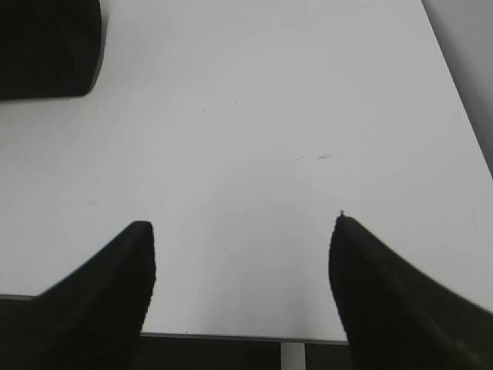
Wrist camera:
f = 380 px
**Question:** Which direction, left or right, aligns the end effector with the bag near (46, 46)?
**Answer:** left

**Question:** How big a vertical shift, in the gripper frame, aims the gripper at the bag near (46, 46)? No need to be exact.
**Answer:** 3cm up

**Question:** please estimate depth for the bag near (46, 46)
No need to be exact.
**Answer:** roughly 39cm

